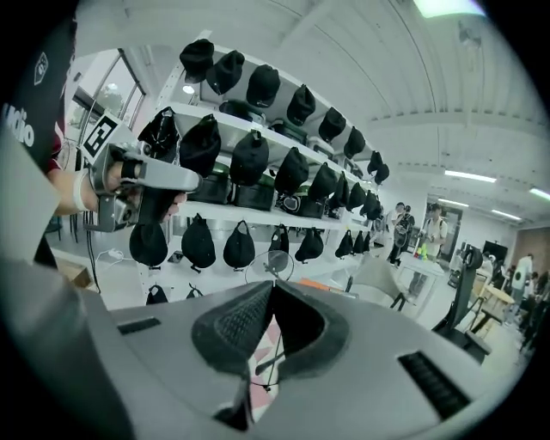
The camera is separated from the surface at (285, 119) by 75.5 centimeters.
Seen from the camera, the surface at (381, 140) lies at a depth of 193.6 centimeters.
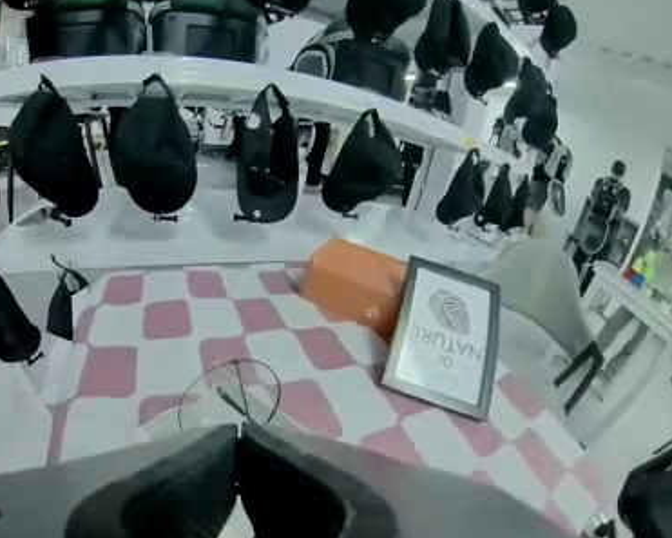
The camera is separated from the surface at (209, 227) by 64.4 centimeters.
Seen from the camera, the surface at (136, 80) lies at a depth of 34.0 centimeters.
